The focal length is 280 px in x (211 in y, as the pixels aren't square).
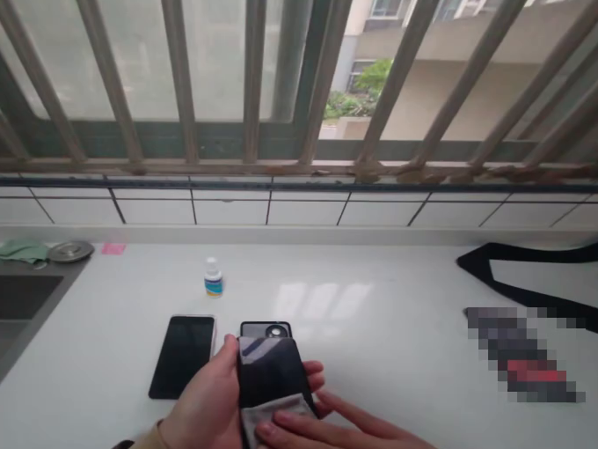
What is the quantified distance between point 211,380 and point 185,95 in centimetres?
48.9

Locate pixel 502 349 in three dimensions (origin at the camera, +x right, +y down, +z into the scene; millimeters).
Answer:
(273, 234, 435)

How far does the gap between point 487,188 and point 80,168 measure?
741 mm

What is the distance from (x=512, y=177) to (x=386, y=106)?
0.30 metres

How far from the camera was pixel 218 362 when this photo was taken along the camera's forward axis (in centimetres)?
24.7

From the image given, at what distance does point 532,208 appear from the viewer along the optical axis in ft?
2.40

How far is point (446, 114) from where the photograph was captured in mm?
528

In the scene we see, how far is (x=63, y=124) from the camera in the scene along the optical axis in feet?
1.32

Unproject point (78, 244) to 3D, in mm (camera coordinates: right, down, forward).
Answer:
(-453, 52, 495)

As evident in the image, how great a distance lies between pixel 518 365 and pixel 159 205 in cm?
65.1

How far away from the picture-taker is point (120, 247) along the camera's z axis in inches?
20.76

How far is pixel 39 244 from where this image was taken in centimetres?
48.9

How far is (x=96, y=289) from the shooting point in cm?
43.4

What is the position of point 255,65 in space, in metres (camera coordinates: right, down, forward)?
(-0.065, -0.283, 0.417)

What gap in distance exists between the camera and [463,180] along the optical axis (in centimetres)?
59.8

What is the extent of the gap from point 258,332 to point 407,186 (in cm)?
43.4

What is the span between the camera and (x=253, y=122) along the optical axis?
470mm
